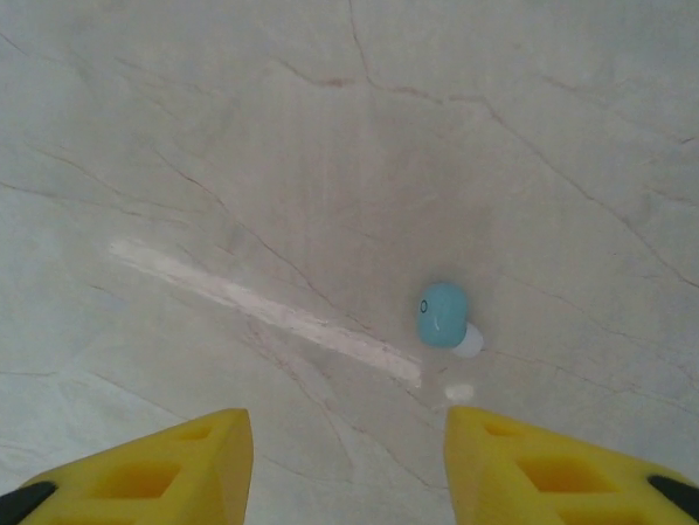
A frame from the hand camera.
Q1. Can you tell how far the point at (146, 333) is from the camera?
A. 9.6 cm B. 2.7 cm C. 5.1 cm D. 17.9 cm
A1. D

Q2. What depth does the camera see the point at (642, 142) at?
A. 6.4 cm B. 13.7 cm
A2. B

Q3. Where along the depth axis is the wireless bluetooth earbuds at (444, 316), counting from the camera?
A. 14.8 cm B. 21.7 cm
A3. A

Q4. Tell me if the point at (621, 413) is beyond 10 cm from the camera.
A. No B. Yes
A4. B

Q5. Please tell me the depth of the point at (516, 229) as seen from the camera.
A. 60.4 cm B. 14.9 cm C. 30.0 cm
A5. B

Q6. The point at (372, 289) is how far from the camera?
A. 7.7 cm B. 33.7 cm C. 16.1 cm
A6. C

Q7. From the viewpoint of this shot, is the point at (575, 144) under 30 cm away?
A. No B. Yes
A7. B

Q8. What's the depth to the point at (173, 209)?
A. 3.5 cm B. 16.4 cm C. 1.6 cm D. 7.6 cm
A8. B

